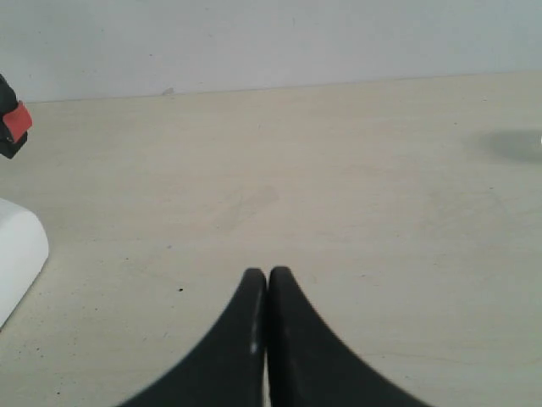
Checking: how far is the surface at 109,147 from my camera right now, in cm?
It's about 55.8 cm away.
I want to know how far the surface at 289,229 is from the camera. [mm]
That's 392 mm.
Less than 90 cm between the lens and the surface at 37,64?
yes
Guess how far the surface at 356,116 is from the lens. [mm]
The surface at 356,116 sits about 579 mm away.
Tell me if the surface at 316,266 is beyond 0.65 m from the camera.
no
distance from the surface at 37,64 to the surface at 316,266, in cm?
Just about 57.8 cm.
